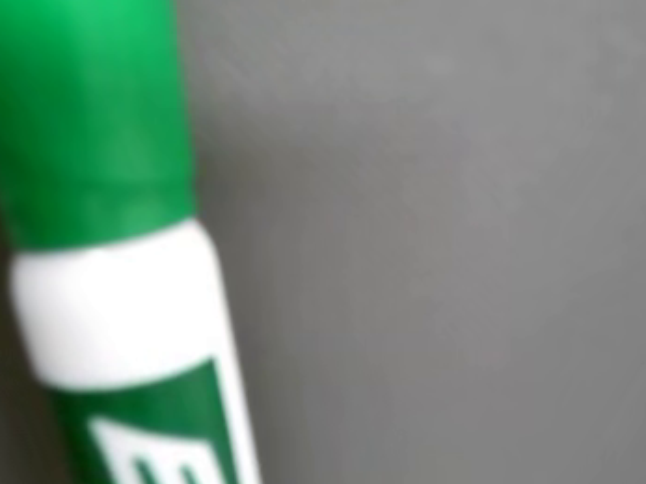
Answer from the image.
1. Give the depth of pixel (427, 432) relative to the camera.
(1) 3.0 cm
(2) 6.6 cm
(2) 6.6 cm
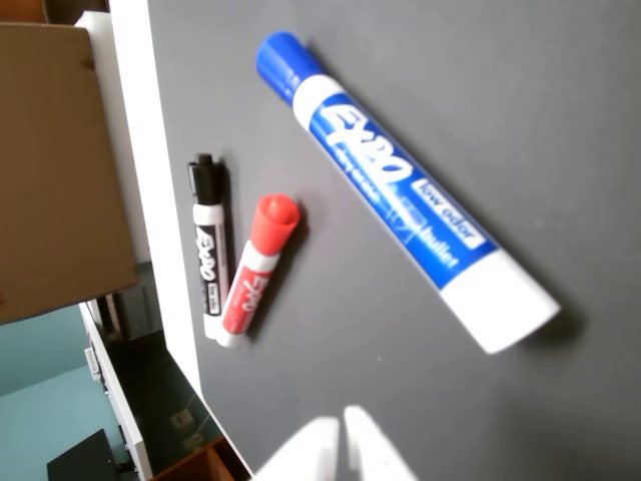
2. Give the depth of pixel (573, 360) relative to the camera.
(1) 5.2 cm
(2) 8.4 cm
(2) 8.4 cm
